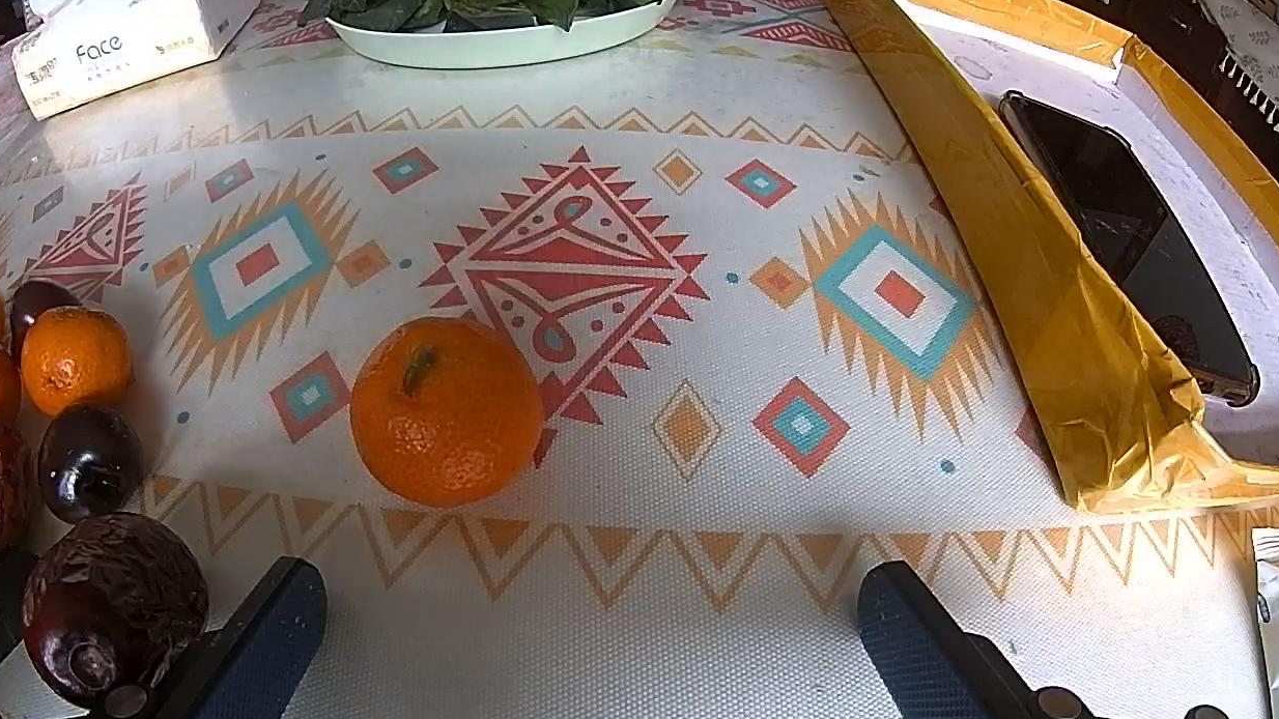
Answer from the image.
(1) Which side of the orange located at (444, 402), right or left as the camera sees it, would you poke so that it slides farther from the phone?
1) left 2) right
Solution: 2)
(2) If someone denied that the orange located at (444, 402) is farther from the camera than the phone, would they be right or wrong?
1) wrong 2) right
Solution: 2)
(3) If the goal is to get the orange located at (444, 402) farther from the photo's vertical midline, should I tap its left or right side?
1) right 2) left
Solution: 1)
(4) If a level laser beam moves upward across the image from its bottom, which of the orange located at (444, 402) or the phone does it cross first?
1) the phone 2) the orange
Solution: 2)
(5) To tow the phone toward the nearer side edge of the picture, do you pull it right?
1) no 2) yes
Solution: 2)
